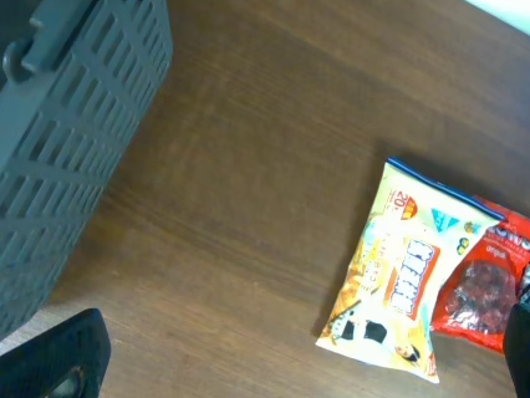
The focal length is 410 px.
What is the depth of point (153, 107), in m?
0.452
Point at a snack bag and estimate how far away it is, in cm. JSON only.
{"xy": [428, 222], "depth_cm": 43.3}
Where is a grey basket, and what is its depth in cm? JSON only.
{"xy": [16, 149], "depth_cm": 21.3}
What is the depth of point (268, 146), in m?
0.465
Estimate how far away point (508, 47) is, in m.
0.515
